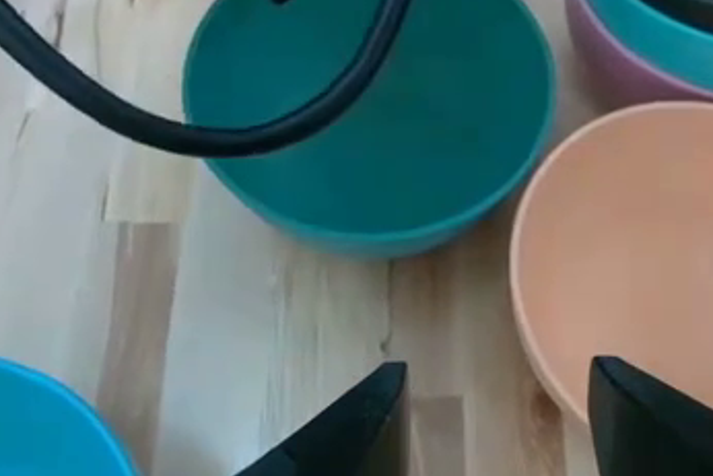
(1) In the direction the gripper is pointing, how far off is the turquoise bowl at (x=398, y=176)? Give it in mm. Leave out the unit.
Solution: 229
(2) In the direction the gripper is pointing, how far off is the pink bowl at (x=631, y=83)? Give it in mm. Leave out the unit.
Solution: 220
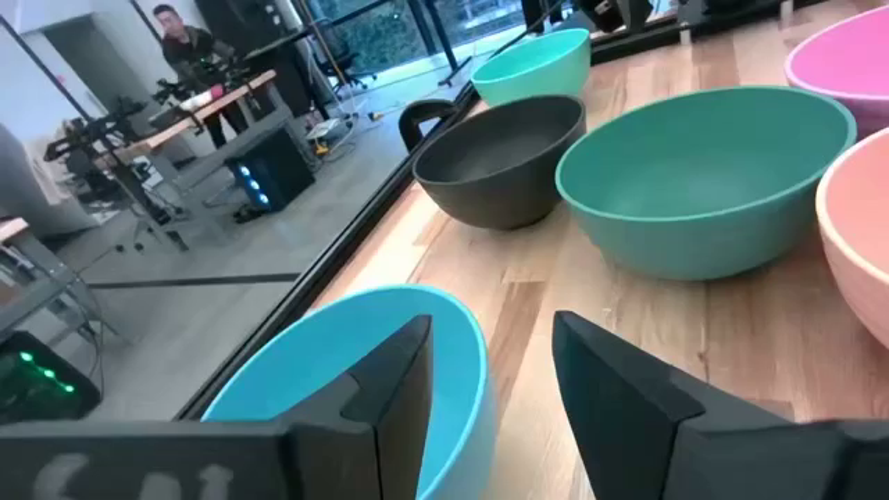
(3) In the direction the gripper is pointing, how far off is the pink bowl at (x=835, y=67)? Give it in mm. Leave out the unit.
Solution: 241
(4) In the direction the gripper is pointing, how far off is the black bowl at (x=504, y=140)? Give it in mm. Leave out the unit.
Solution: 353
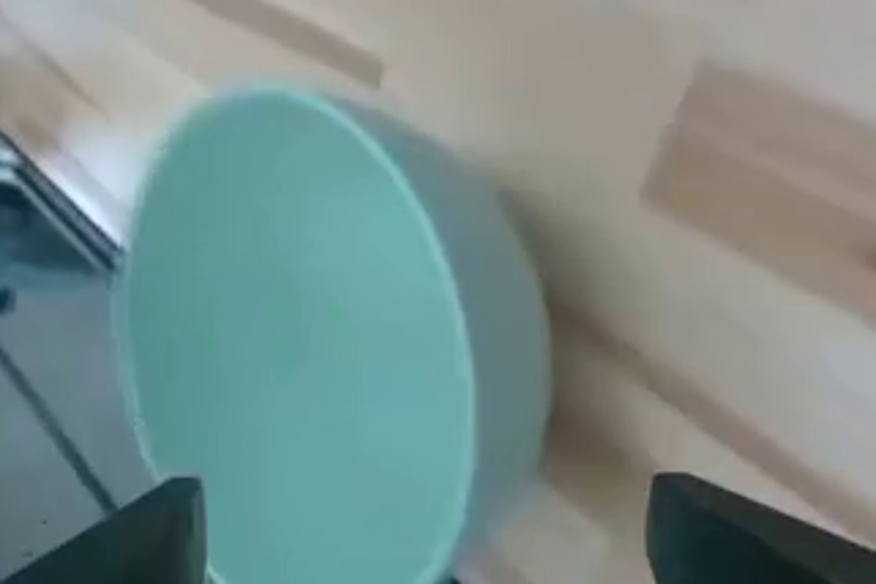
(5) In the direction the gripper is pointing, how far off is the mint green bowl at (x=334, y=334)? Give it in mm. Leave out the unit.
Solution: 178
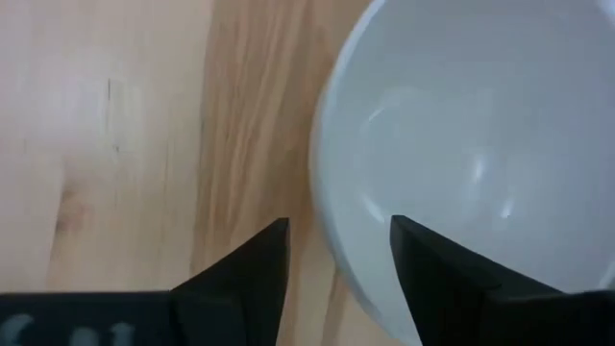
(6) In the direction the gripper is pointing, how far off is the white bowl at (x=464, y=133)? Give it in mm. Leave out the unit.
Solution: 71
